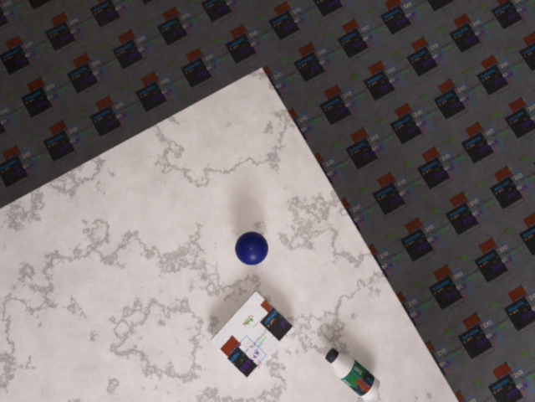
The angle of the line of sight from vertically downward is 6°.
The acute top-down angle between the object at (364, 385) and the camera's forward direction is 49°.
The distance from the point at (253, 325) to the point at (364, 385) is 26.3 cm.
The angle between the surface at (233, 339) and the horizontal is 0°.
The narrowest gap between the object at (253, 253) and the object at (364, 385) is 24.6 cm.
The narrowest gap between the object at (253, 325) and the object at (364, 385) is 9.4 cm.
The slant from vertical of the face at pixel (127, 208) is 90°.
